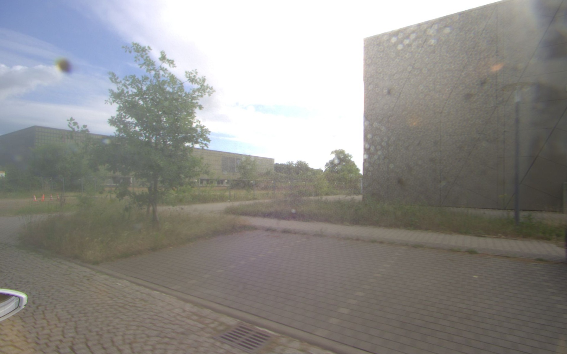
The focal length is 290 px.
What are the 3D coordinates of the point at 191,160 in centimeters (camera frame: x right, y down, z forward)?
(-304, -70, 956)

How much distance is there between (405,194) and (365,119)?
16.4ft

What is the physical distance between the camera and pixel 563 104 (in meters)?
13.0

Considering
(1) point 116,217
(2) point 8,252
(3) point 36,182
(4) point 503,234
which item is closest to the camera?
(2) point 8,252

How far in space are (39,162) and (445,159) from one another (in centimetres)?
4466

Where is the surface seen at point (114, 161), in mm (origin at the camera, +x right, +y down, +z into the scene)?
(-4674, -546, 7987)

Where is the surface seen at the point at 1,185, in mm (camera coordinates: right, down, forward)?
(-31963, 342, 32807)

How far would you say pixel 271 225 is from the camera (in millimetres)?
10378

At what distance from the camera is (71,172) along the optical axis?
1462 inches

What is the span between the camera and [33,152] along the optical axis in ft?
134

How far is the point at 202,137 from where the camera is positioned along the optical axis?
9.03 metres

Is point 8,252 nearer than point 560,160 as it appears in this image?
Yes

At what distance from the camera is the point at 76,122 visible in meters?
7.47

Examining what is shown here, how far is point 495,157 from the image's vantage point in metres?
14.3

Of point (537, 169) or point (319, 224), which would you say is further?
point (537, 169)

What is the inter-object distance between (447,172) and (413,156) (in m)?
1.88

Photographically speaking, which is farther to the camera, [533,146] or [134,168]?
[533,146]

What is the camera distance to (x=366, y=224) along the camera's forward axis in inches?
397

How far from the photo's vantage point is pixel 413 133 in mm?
16353

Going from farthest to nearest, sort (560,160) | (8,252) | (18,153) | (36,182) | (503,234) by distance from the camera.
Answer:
1. (18,153)
2. (36,182)
3. (560,160)
4. (503,234)
5. (8,252)

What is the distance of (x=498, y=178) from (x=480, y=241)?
857 centimetres

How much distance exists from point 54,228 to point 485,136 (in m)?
17.7

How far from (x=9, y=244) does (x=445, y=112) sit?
60.4 feet
